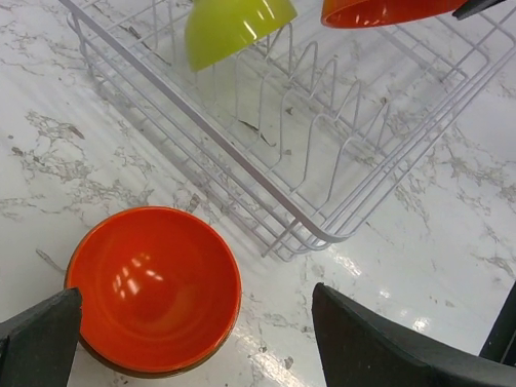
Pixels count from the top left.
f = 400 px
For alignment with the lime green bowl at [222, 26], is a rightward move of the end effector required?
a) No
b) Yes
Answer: b) Yes
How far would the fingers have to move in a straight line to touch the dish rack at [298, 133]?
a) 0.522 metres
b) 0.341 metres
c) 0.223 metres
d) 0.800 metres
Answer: b) 0.341 metres
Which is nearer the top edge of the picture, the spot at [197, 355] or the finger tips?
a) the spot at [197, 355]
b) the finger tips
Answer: b) the finger tips
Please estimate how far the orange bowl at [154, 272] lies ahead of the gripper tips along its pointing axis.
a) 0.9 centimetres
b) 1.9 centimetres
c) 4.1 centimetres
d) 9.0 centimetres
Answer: d) 9.0 centimetres
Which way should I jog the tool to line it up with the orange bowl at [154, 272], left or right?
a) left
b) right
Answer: a) left
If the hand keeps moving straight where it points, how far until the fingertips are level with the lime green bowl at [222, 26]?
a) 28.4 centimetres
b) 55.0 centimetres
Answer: a) 28.4 centimetres
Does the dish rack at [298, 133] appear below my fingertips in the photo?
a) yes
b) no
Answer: b) no
